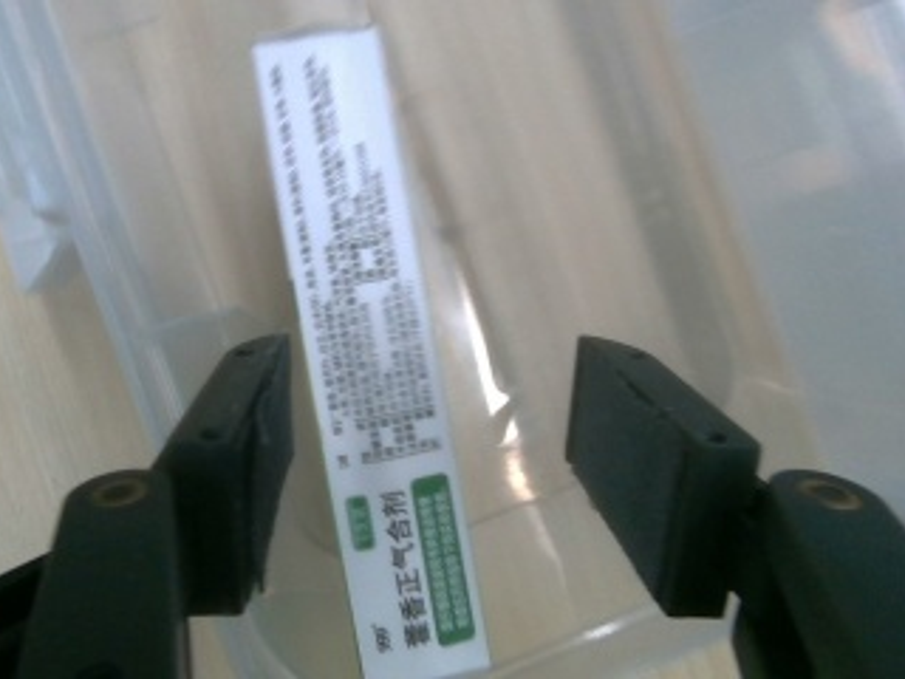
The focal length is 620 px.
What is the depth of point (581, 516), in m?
0.231
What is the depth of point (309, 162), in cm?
13.0
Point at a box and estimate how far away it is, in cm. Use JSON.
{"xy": [366, 352], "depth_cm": 13.1}
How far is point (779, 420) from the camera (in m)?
0.238
